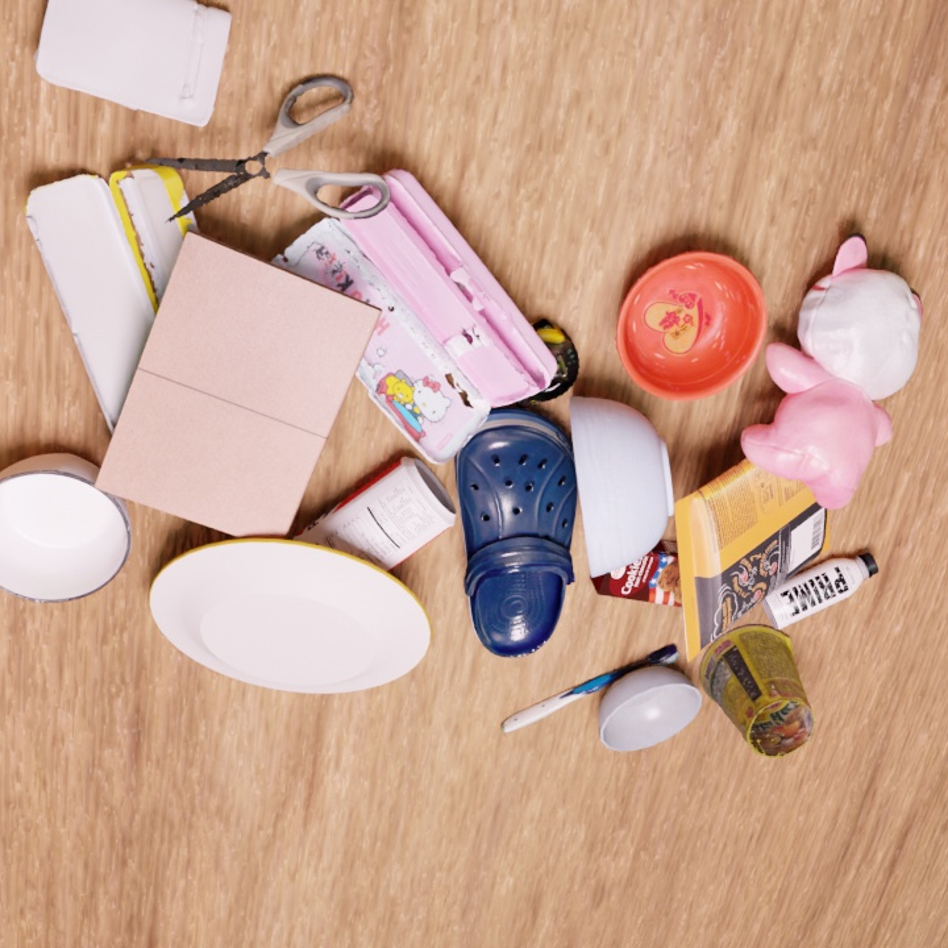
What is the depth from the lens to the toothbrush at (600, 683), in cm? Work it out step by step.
Edges: (501, 728), (677, 650)
Real size across the view ≈ 18.9 cm
Size in the image = sqrt((677 - 501)^2 + (728 - 650)^2) = 193 px
Focal length ≈ 1210 px
Distance from the camera = focal length * real size / size in the image = 1210 * 18.9 / 193 = 118.5 cm
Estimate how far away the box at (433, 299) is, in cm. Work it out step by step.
Edges: (321, 220), (478, 429)
Real size across the view ≈ 19.6 cm
Size in the image = sqrt((478 - 321)^2 + (429 - 220)^2) = 261 px
Distance from the camera = focal length * real size / size in the image = 1210 * 19.6 / 261 = 90.9 cm
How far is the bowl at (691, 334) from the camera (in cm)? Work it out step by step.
Edges: (616, 325), (767, 325)
Real size across the view ≈ 12.5 cm
Size in the image = 767 - 616 = 151 px
Distance from the camera = focal length * real size / size in the image = 1210 * 12.5 / 151 = 100.2 cm
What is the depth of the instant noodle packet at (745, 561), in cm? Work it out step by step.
Edges: (685, 632), (826, 512)
Real size across the view ≈ 16.5 cm
Size in the image = sqrt((826 - 685)^2 + (632 - 512)^2) = 185 px
Distance from the camera = focal length * real size / size in the image = 1210 * 16.5 / 185 = 107.9 cm
